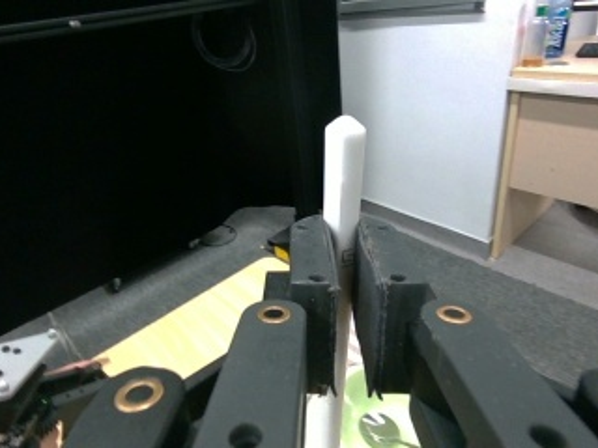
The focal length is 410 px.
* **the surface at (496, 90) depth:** 1310 mm.
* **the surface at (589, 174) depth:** 1231 mm.
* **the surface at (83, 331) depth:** 1516 mm.
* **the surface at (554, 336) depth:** 1242 mm.
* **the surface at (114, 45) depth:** 1271 mm.
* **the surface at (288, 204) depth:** 1943 mm.
